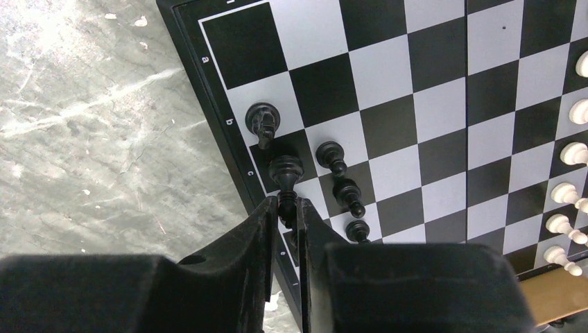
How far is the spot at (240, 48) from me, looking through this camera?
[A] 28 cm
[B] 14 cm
[B] 14 cm
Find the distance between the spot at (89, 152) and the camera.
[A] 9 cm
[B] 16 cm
[B] 16 cm
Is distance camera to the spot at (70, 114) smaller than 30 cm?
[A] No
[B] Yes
[B] Yes
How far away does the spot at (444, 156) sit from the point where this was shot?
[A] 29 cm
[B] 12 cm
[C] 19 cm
[C] 19 cm
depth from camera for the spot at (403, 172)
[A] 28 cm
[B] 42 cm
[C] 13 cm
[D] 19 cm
[D] 19 cm
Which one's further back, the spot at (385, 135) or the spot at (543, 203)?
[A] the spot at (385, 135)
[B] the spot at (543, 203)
[B] the spot at (543, 203)
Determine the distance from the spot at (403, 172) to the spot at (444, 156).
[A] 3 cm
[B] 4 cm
[A] 3 cm
